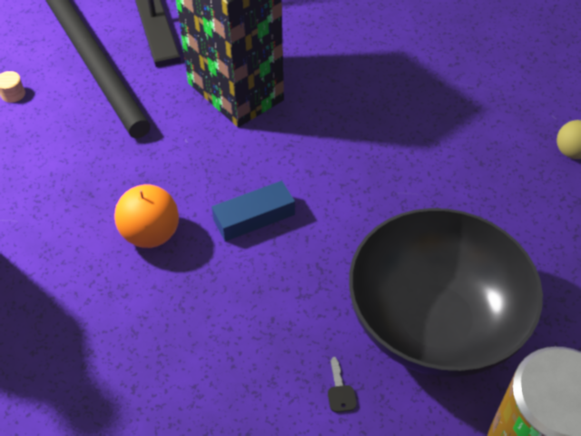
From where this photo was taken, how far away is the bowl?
74.0 cm
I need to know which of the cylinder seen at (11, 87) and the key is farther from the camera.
the cylinder
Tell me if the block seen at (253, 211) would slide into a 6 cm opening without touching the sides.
yep
